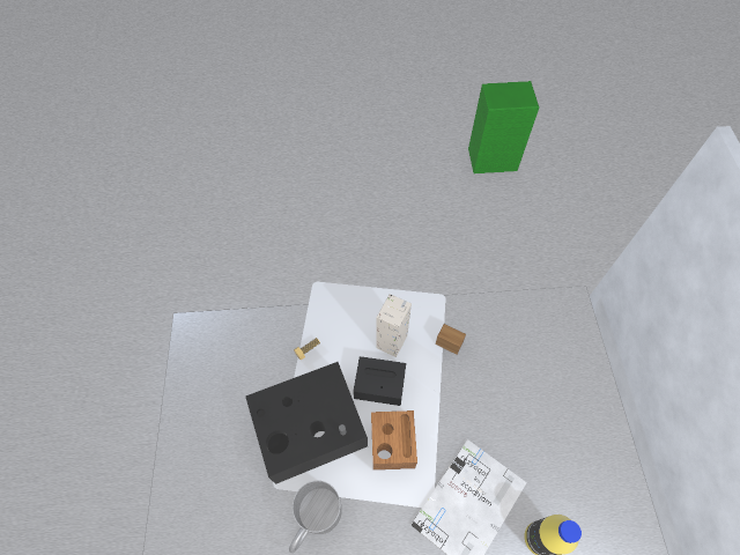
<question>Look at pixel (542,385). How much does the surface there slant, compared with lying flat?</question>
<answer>~0 deg</answer>
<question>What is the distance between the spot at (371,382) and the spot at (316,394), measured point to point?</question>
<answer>~11.1 cm</answer>
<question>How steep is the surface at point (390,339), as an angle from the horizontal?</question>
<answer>~90 deg</answer>
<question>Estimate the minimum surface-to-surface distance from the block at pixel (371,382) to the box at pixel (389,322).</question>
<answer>~2.7 cm</answer>
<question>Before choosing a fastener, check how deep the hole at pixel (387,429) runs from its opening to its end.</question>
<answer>~2.0 cm</answer>
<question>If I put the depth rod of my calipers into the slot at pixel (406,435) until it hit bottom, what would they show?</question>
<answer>~1.4 cm</answer>
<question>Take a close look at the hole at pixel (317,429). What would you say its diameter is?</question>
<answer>~2.9 cm</answer>
